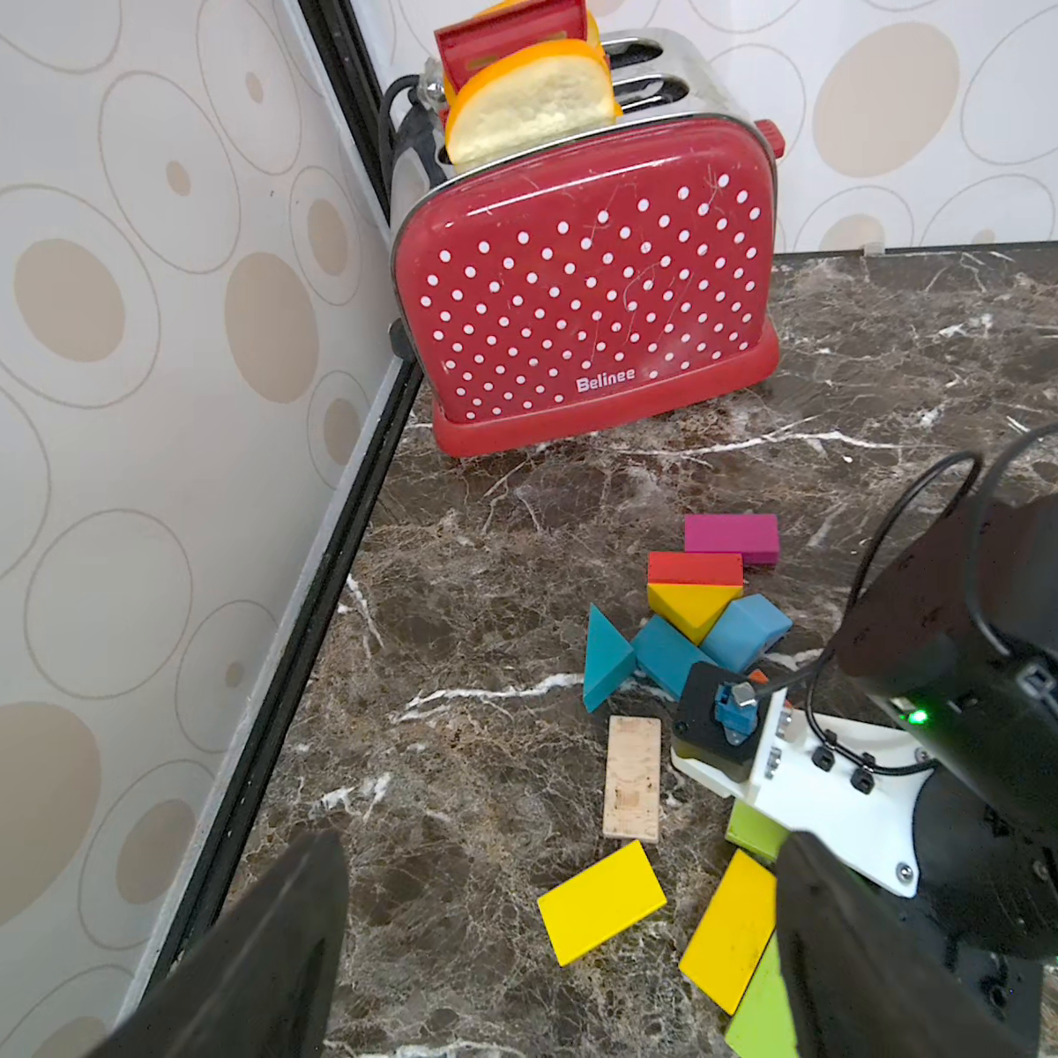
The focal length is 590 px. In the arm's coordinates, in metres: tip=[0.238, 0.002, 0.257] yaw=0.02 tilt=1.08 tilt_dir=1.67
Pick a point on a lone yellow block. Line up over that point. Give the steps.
Lone yellow block: pixel (599, 903)
Going straight down, the gripper lands at: (633, 930)
Gap right in the picture: about -0.016 m
Gap up in the picture: about 0.010 m
Picture right, in the arm's axes = (cos(yaw), sin(yaw)) = (cos(0.02), sin(0.02)) = (1.000, 0.020)
Picture up, in the arm's axes = (-sin(yaw), cos(yaw)) = (-0.020, 1.000)
Move = gap right * picture right + gap up * picture up = -0.016 * (1.000, 0.020) + 0.010 * (-0.020, 1.000) = (-0.016, 0.010) m
Goal = tip + move = (0.238, 0.002) + (-0.016, 0.010) = (0.222, 0.012) m
Distance to move = sqrt((-0.016)^2 + 0.010^2) = 0.019 m
Lined up before the move (within 0.02 m)? 0.019 < 0.02, so yes
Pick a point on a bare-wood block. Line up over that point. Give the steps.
Bare-wood block: pixel (633, 778)
Going straight down, the gripper lands at: (633, 930)
Gap right in the picture: about 0.006 m
Gap up in the picture: about 0.066 m
Picture right, in the arm's axes = (cos(yaw), sin(yaw)) = (cos(0.02), sin(0.02)) = (1.000, 0.020)
Picture up, in the arm's axes = (-sin(yaw), cos(yaw)) = (-0.020, 1.000)
Move = gap right * picture right + gap up * picture up = 0.006 * (1.000, 0.020) + 0.066 * (-0.020, 1.000) = (0.005, 0.066) m
Goal = tip + move = (0.238, 0.002) + (0.005, 0.066) = (0.243, 0.068) m
Distance to move = sqrt(0.005^2 + 0.066^2) = 0.066 m
Lined up before the move (within 0.02 m)? 0.066 >= 0.02, so no
